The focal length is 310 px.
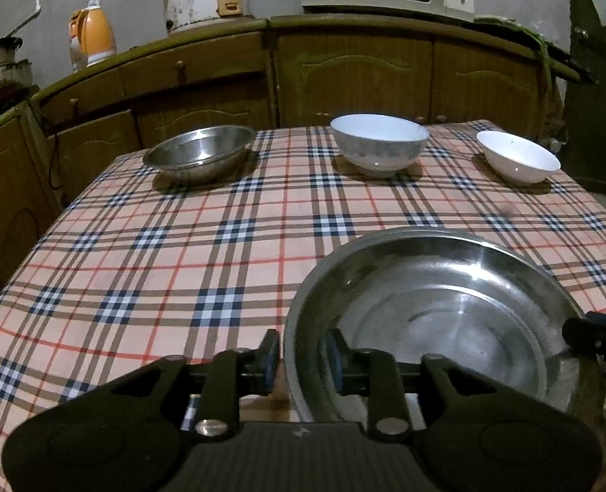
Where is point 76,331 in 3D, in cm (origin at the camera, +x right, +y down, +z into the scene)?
(-20.0, 7.1, 20.8)

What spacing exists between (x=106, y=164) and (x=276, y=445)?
3.092 feet

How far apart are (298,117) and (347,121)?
1.087 feet

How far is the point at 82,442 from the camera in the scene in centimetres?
4.2

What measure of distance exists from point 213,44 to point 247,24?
0.286 ft

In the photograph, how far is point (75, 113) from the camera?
0.64 m

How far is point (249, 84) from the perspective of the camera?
25.54 inches

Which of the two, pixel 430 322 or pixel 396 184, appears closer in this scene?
pixel 430 322

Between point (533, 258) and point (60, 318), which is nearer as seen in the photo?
point (60, 318)

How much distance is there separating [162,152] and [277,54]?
37.9 centimetres

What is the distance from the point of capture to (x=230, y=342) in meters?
0.20

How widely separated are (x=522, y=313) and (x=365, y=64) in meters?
0.63

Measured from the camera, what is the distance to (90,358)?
188 millimetres

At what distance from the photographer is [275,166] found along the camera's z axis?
425 millimetres

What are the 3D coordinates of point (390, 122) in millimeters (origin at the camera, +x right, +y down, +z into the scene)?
(127, -181, 409)

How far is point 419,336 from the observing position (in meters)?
0.19

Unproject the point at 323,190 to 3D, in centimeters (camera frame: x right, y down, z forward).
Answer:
(2.4, -6.7, 36.5)

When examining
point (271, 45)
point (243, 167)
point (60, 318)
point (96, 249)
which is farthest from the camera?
point (271, 45)

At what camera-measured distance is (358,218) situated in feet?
1.03

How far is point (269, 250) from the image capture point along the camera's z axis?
0.919ft

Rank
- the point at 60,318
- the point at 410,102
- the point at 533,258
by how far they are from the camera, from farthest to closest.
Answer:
the point at 410,102 > the point at 533,258 > the point at 60,318

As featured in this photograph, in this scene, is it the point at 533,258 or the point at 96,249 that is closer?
the point at 533,258

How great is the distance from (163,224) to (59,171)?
0.79m
